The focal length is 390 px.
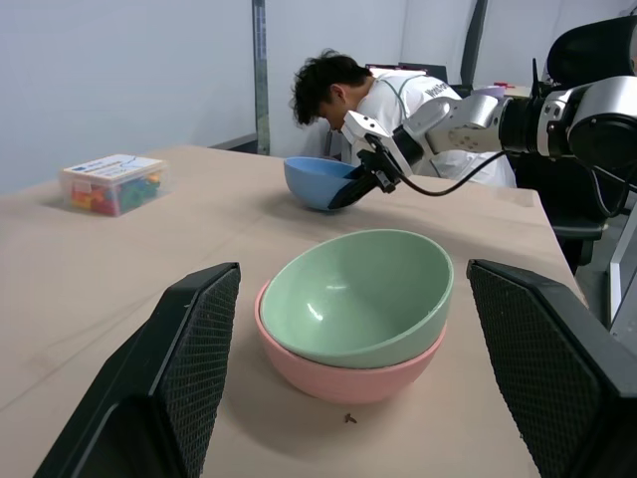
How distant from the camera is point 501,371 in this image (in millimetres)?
85

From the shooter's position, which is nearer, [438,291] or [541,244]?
[438,291]

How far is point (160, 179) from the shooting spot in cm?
60.8

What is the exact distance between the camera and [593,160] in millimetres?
359

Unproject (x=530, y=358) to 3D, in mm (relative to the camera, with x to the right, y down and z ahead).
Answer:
(40, 22, 73)

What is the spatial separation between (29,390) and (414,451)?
258mm

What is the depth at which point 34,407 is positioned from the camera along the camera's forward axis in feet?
0.828

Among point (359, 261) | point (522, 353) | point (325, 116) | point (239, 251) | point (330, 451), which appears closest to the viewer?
point (522, 353)

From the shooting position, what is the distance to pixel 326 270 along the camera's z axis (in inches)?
12.79

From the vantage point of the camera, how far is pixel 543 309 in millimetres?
71

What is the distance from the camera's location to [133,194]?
0.558 meters

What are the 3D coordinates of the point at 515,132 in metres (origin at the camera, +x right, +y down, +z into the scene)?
(0.207, -0.114, 0.410)

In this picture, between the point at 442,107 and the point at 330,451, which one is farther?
the point at 442,107

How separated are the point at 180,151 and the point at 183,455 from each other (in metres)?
0.876

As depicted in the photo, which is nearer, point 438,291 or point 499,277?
point 499,277

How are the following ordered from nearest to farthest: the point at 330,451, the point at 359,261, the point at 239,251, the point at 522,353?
1. the point at 522,353
2. the point at 330,451
3. the point at 359,261
4. the point at 239,251

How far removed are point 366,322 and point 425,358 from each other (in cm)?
8.1

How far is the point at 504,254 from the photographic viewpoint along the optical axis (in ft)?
1.472

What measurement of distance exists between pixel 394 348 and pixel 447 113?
34.4 centimetres

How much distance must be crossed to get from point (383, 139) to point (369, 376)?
0.332 metres

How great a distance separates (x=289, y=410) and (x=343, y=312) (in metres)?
0.090

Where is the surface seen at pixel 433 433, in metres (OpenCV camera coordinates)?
(0.071, 0.119, 0.240)

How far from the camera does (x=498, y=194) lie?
2.153ft
